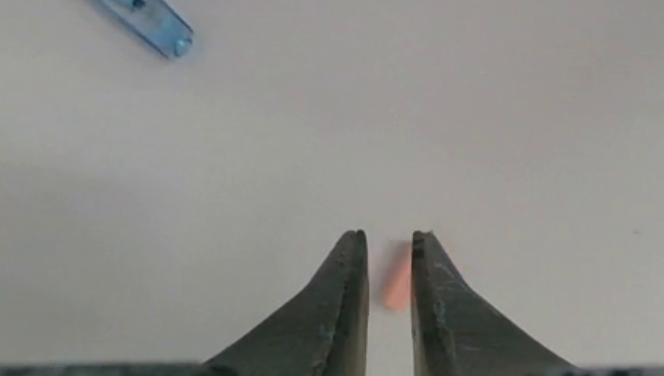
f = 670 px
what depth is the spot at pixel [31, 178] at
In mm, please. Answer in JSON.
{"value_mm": 356}
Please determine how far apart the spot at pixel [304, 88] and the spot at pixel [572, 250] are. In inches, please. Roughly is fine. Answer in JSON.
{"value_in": 6}
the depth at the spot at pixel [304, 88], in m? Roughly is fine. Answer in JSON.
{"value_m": 0.34}
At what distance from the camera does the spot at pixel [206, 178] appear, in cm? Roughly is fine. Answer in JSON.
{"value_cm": 34}
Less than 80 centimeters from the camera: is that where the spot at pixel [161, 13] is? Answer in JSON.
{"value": true}
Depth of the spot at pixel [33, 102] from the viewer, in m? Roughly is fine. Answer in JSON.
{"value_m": 0.37}
